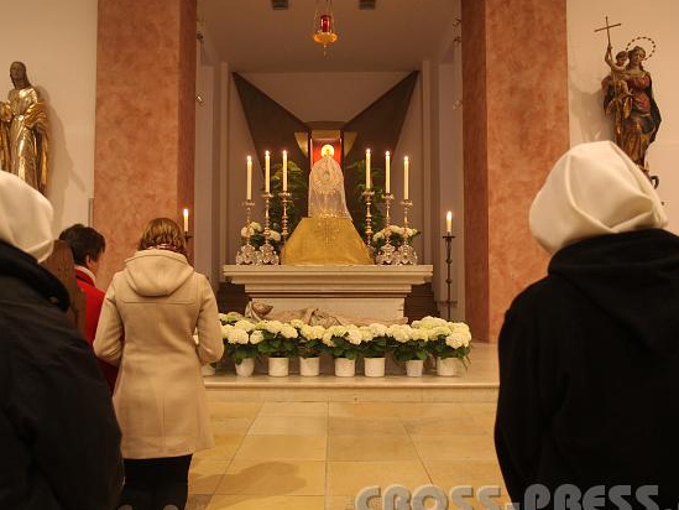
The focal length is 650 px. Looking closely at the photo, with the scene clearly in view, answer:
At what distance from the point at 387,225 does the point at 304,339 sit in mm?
2292

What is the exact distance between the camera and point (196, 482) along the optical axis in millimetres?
3693

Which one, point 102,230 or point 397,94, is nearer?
point 102,230

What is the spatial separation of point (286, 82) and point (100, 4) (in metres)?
6.39

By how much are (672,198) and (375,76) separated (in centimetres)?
781

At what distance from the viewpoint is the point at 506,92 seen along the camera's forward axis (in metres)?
9.32

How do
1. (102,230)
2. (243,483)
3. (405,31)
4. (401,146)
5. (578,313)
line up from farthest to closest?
1. (401,146)
2. (405,31)
3. (102,230)
4. (243,483)
5. (578,313)

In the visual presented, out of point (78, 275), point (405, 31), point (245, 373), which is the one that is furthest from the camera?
point (405, 31)

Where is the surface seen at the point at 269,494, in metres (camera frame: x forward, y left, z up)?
(3.47, 0.38, -1.29)

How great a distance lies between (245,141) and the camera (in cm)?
1519

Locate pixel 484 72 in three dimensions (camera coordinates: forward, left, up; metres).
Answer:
(9.41, -2.08, 2.63)

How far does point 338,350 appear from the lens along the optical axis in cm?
620

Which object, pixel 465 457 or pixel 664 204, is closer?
pixel 465 457

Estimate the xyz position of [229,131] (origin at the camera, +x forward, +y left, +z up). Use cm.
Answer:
(1446, 247, 275)

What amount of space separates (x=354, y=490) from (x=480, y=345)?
5867mm

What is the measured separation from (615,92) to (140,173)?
265 inches

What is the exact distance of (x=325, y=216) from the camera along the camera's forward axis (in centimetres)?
797

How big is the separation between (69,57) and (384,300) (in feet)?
19.4

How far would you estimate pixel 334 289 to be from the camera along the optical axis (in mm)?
7331

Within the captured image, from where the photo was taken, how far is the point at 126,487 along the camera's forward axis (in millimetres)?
2801

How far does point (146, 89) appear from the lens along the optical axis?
30.3 ft

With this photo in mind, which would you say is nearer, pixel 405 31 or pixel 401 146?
pixel 405 31

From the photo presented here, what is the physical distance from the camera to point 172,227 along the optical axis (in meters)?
2.91
